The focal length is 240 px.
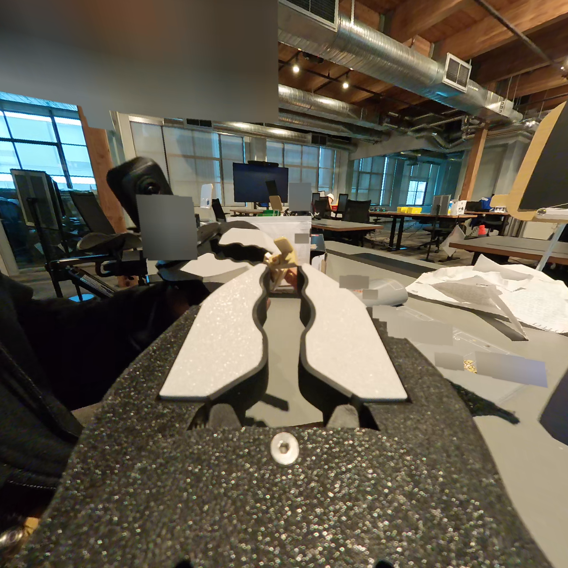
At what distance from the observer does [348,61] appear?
2943mm

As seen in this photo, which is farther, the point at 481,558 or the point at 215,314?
the point at 215,314

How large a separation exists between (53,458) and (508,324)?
532 mm

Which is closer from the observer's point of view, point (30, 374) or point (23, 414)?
point (23, 414)

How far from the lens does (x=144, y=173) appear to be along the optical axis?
8.13 inches

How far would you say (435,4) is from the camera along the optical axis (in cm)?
283.9

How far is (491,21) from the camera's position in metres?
3.318

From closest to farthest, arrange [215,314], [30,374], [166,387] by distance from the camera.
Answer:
[166,387]
[215,314]
[30,374]

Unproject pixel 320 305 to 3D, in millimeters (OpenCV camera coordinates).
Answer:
(15, 9, 96)

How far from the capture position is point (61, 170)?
15.033 feet

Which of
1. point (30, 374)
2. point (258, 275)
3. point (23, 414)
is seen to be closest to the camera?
point (258, 275)

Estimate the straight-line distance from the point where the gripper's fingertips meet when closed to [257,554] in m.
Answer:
0.119

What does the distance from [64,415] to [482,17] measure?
5.823 metres

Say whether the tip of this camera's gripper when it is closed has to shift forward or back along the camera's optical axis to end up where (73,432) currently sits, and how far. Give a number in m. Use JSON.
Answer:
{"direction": "forward", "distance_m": 0.032}

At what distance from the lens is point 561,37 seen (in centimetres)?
346.7

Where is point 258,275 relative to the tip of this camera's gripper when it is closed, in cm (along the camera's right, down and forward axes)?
(-1.2, 0.5, -3.0)

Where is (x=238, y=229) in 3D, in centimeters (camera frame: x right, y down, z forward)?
(-4.5, -5.4, 23.4)

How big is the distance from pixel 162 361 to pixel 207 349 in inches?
0.52

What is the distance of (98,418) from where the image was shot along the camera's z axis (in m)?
0.058

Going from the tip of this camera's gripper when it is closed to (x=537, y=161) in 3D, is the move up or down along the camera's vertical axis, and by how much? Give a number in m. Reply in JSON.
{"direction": "up", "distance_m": 0.242}

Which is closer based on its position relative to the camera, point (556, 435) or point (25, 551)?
point (25, 551)

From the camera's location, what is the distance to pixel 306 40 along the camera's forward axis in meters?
2.533

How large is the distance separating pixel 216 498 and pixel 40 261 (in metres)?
5.296

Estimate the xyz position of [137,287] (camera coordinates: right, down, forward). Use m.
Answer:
(-0.170, 0.004, 0.277)

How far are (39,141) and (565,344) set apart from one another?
6809mm

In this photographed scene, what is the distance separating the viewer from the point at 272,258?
140 millimetres

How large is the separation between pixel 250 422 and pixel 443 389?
17.5cm
